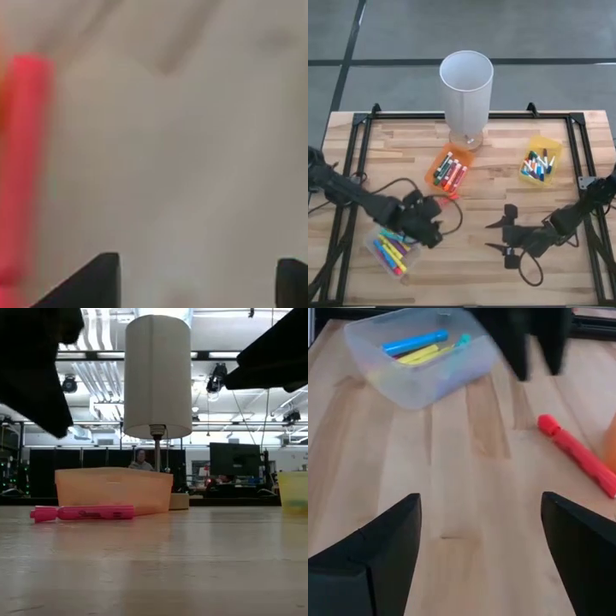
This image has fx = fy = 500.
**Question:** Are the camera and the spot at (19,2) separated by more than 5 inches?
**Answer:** yes

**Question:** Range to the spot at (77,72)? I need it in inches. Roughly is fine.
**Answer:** around 9 inches

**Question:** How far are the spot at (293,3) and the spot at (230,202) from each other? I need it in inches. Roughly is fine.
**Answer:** around 4 inches

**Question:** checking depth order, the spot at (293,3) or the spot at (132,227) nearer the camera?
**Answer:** the spot at (132,227)

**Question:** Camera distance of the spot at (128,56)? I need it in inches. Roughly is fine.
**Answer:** around 9 inches

